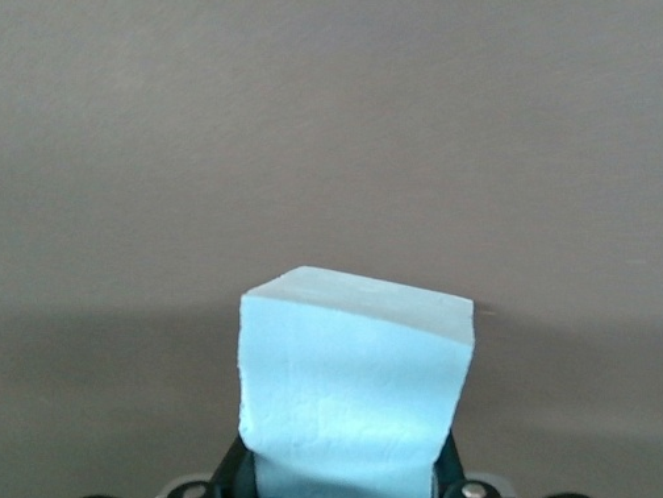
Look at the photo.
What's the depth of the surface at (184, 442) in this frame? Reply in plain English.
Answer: The surface at (184, 442) sits about 8.8 inches away.
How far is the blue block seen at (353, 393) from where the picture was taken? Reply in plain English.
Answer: Roughly 5.0 inches.
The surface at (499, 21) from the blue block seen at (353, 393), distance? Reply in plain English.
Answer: It comes to 5.7 inches.
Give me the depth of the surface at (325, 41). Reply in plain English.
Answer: Somewhere near 7.7 inches.
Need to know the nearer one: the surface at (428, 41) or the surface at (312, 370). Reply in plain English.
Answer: The surface at (312, 370) is nearer.
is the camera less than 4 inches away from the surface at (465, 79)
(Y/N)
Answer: N
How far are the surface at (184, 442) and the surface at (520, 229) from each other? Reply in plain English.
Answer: Somewhere around 6.6 inches.
